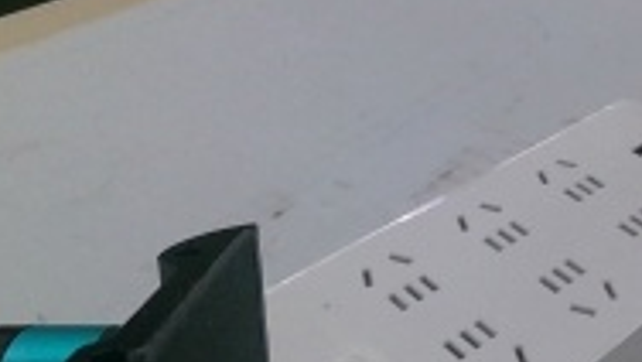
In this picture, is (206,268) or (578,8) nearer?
(206,268)

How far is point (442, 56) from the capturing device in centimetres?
42.4

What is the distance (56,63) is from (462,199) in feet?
0.835

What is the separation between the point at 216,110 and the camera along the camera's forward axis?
0.382m

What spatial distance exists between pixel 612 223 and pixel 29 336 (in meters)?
0.216

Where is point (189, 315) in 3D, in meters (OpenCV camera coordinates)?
(-0.014, 0.015, 0.083)

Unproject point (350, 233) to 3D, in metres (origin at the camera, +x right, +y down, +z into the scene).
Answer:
(0.013, 0.022, 0.303)

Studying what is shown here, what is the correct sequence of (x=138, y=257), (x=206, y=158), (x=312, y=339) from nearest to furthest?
(x=312, y=339) → (x=138, y=257) → (x=206, y=158)

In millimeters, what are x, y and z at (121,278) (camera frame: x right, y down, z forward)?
(-72, 37, 286)

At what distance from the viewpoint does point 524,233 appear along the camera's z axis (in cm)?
25.1

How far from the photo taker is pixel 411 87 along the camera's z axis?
15.68 inches

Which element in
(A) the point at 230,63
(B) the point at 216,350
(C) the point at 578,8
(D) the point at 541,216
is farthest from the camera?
(C) the point at 578,8

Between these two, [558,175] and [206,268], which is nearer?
[206,268]

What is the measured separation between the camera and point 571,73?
41.1cm

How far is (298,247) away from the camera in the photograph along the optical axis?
0.296 meters

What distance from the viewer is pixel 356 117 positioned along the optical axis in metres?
0.374

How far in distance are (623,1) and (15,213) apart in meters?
0.389

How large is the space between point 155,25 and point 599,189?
11.45 inches

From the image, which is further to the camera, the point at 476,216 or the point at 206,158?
the point at 206,158

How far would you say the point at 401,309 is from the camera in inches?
8.80

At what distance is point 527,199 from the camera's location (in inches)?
10.49

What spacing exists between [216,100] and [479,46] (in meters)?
0.156

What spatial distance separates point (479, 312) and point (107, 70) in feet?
0.882
